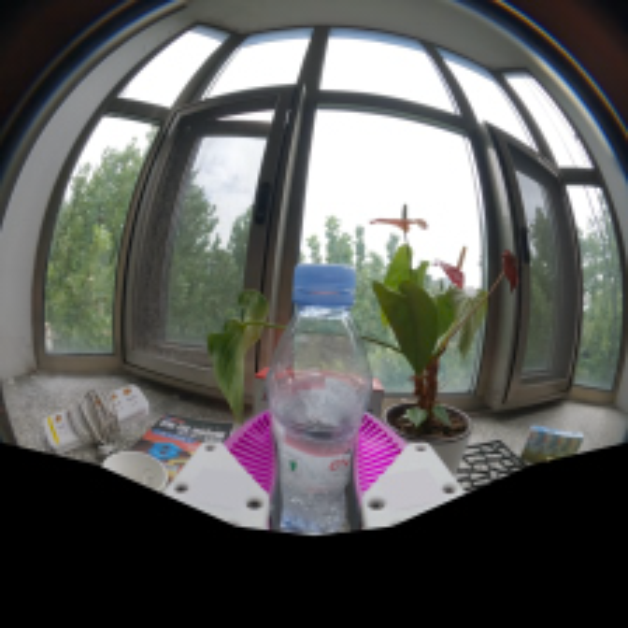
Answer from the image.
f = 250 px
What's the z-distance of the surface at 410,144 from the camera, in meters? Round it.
0.68 m
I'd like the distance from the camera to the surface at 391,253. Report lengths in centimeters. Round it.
70 cm
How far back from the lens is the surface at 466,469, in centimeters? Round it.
37 cm
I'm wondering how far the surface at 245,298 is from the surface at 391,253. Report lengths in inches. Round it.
19 in
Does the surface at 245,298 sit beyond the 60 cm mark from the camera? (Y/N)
N
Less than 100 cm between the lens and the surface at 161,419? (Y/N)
Y
